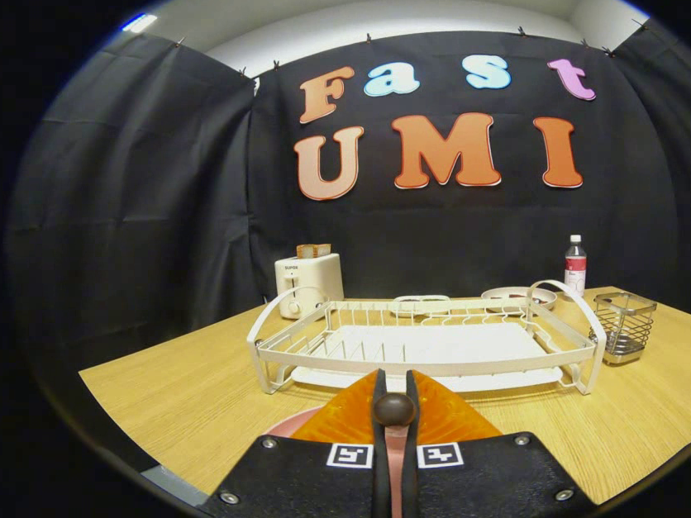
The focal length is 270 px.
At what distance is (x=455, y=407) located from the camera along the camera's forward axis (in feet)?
0.302

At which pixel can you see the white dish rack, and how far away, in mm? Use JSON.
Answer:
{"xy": [426, 349], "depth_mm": 371}

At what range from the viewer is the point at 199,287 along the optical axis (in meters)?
0.873

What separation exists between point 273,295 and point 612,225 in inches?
51.52

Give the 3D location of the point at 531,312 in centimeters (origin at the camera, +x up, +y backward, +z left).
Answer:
(-10.7, -37.4, -31.3)

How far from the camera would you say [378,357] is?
1.177 ft

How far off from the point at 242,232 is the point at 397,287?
0.657 m

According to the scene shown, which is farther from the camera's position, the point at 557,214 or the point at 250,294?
the point at 250,294

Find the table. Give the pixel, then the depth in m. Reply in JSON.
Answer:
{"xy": [188, 399], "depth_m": 0.269}

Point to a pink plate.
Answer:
[293,424]

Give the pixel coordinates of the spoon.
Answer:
(395,408)

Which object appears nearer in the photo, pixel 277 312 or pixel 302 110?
pixel 277 312

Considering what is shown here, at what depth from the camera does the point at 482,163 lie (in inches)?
28.60

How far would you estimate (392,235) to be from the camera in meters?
0.874

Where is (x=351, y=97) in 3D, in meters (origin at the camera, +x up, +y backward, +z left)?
(0.724, -0.890, 0.008)

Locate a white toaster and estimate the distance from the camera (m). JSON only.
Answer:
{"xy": [305, 278], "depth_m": 0.619}

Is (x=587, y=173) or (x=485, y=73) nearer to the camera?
(x=587, y=173)

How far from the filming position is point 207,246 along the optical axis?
914mm

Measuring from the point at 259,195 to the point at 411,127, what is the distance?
65.9 cm

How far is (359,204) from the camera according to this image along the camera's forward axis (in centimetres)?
91.0

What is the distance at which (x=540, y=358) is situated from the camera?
0.640ft

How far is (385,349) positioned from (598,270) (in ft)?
2.592

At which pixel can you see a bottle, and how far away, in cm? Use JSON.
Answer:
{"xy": [575, 266], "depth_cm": 49.1}
